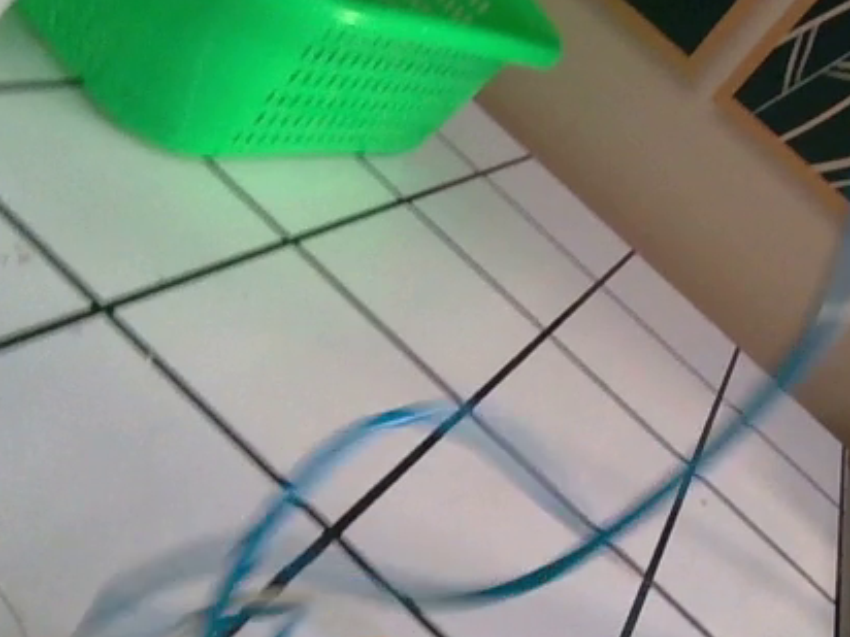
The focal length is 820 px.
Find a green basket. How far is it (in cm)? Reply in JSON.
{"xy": [277, 21], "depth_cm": 26.4}
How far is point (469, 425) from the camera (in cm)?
32.5
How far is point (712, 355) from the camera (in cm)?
53.4
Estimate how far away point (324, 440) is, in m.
0.272
